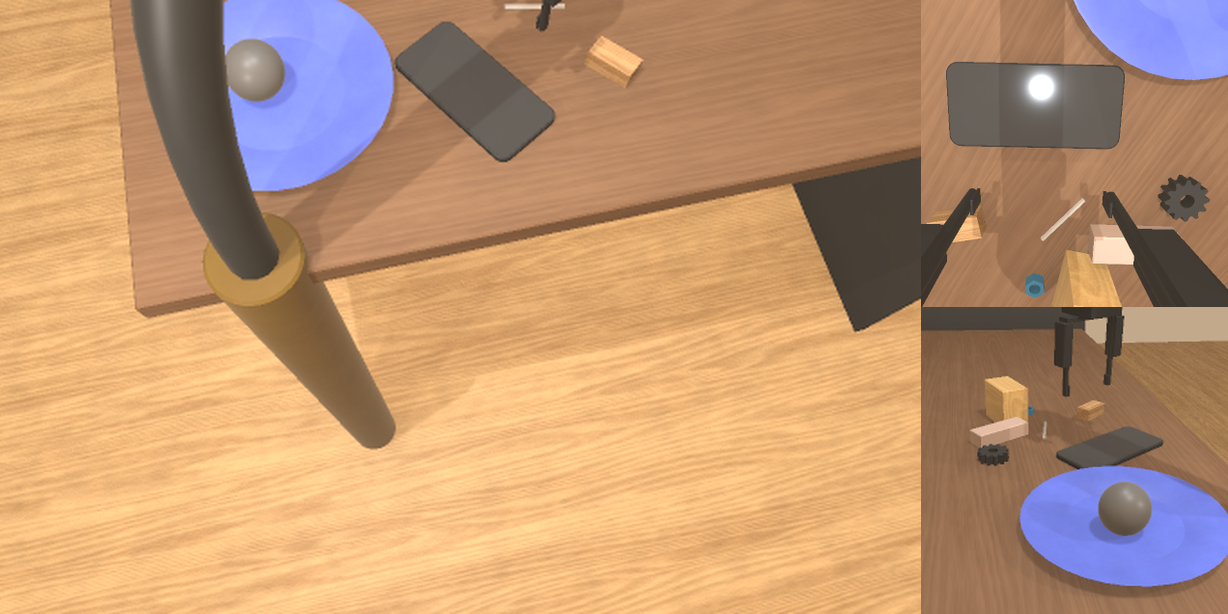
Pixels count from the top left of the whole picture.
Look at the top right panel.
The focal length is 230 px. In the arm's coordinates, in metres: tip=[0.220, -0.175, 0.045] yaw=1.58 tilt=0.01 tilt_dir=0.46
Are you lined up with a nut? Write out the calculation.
Nut: pixel (1034, 289)
Where the gripper would land: (1042, 155)
Error right in the image ≈ -0.005 m
Error up in the image ≈ -0.152 m
Image right, in the arm's axes = (cos(yaw), sin(yaw)) = (cos(1.58), sin(1.58)) = (-0.009, 1.000)
Image up, in the arm's axes = (-sin(yaw), cos(yaw)) = (-1.000, -0.009)
Move = error right × image right + error up × image up = -0.005 × (-0.009, 1.000) + (-0.152) × (-1.000, -0.009) = (0.152, -0.004) m
Goal = tip + move = (0.220, -0.175) + (0.152, -0.004) = (0.372, -0.179) m
Length of the move = √(0.152² + (-0.004)²) = 0.152 m
Lined up (within 0.02 m)? 0.152 ≥ 0.02, so no
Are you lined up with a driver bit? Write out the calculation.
Driver bit: pixel (1063, 219)
Where the gripper would land: (1042, 155)
Error right in the image ≈ 0.023 m
Error up in the image ≈ -0.067 m
Image right, in the arm's axes = (cos(yaw), sin(yaw)) = (cos(1.58), sin(1.58)) = (-0.009, 1.000)
Image up, in the arm's axes = (-sin(yaw), cos(yaw)) = (-1.000, -0.009)
Move = error right × image right + error up × image up = 0.023 × (-0.009, 1.000) + (-0.067) × (-1.000, -0.009) = (0.067, 0.024) m
Goal = tip + move = (0.220, -0.175) + (0.067, 0.024) = (0.287, -0.151) m
Length of the move = √(0.067² + 0.024²) = 0.071 m
Lined up (within 0.02 m)? 0.071 ≥ 0.02, so no
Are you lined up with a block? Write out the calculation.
Block: pixel (970, 226)
Where the gripper would land: (1042, 155)
Error right in the image ≈ -0.068 m
Error up in the image ≈ -0.066 m
Image right, in the arm's axes = (cos(yaw), sin(yaw)) = (cos(1.58), sin(1.58)) = (-0.009, 1.000)
Image up, in the arm's axes = (-sin(yaw), cos(yaw)) = (-1.000, -0.009)
Move = error right × image right + error up × image up = -0.068 × (-0.009, 1.000) + (-0.066) × (-1.000, -0.009) = (0.067, -0.067) m
Goal = tip + move = (0.220, -0.175) + (0.067, -0.067) = (0.287, -0.242) m
Length of the move = √(0.067² + (-0.067)²) = 0.095 m
Lined up (within 0.02 m)? 0.095 ≥ 0.02, so no
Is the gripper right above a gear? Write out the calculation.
Gear: pixel (1187, 202)
Where the gripper would land: (1042, 155)
Error right in the image ≈ 0.147 m
Error up in the image ≈ -0.044 m
Image right, in the arm's axes = (cos(yaw), sin(yaw)) = (cos(1.58), sin(1.58)) = (-0.009, 1.000)
Image up, in the arm's axes = (-sin(yaw), cos(yaw)) = (-1.000, -0.009)
Move = error right × image right + error up × image up = 0.147 × (-0.009, 1.000) + (-0.044) × (-1.000, -0.009) = (0.043, 0.147) m
Goal = tip + move = (0.220, -0.175) + (0.043, 0.147) = (0.263, -0.028) m
Length of the move = √(0.043² + 0.147²) = 0.153 m
Lined up (within 0.02 m)? 0.153 ≥ 0.02, so no
